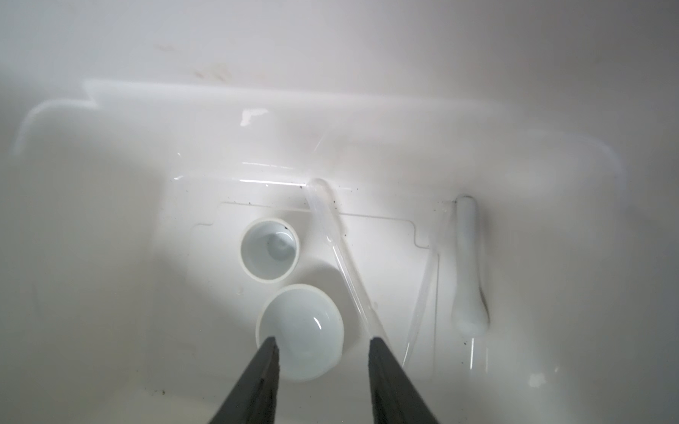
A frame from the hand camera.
i need the depth for the spot at pixel (x=22, y=384)
Answer: The spot at pixel (x=22, y=384) lies at roughly 13.2 cm from the camera.
i need the depth for the spot at pixel (x=457, y=390)
Answer: The camera sees the spot at pixel (x=457, y=390) at a depth of 20.7 cm.
Where along the depth axis is the spot at pixel (x=104, y=225), counting from the camera?
Answer: In this image, the depth of the spot at pixel (x=104, y=225) is roughly 16.8 cm.
Distance from camera: which is greater, the spot at pixel (x=90, y=197) or the spot at pixel (x=412, y=252)?
Answer: Between the spot at pixel (x=90, y=197) and the spot at pixel (x=412, y=252), the more distant from the lens is the spot at pixel (x=412, y=252).
Estimate depth: the spot at pixel (x=116, y=388).
Answer: The camera depth at the spot at pixel (x=116, y=388) is 19.4 cm.
